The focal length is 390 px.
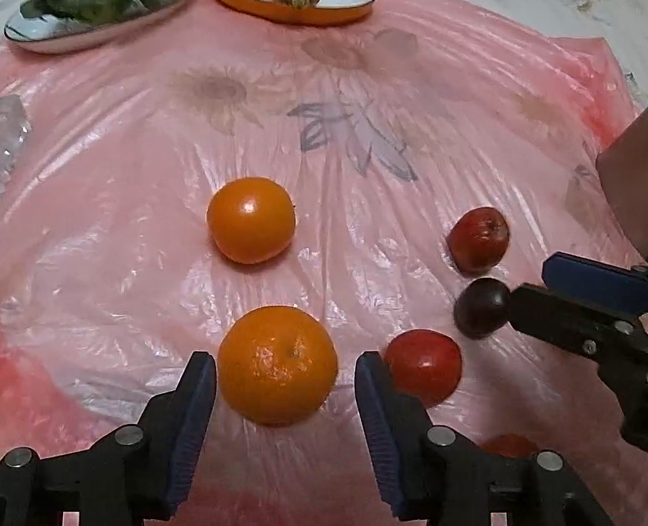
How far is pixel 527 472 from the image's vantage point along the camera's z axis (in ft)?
0.221

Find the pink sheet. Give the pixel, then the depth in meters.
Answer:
(343, 141), 0.210 meters

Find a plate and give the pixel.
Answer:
[49,31]

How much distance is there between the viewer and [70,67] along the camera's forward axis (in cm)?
20.7

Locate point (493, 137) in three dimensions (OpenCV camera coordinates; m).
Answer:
(0.124, -0.090, 0.249)

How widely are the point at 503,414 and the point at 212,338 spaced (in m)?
0.135

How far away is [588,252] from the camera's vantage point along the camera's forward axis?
8.50 inches

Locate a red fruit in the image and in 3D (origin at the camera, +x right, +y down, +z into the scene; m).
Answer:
(425, 367), at (0.039, 0.039, 0.139)

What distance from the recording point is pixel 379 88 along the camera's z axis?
0.811ft

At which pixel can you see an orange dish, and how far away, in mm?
(278, 11), 275 mm

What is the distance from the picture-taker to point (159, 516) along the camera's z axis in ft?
0.192

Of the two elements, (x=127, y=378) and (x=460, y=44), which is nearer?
(x=127, y=378)

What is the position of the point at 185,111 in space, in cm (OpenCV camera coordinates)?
(-7.8, -8.8, 19.7)

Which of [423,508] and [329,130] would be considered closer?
[423,508]

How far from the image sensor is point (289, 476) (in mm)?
125

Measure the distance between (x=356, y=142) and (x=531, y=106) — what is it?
206 mm

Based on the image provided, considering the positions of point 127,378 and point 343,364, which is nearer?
point 127,378

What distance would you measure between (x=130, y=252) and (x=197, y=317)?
0.043m

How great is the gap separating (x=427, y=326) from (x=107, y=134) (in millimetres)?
195

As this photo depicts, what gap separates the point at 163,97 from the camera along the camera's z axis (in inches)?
7.85

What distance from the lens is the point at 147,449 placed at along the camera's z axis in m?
0.069
